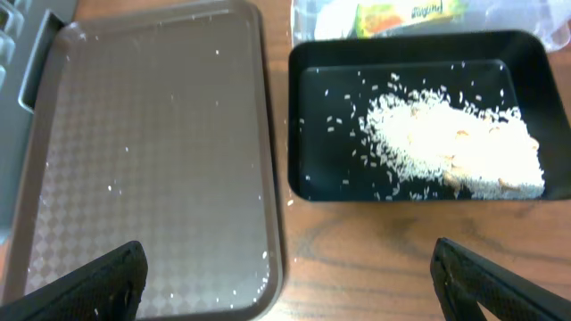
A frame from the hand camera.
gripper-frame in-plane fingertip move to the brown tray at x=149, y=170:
left 0.160 metres; down 0.084 metres
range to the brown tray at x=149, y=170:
0.343 metres
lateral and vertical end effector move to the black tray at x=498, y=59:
right 0.252 metres; up 0.038 metres
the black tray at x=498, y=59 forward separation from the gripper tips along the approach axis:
0.286 metres
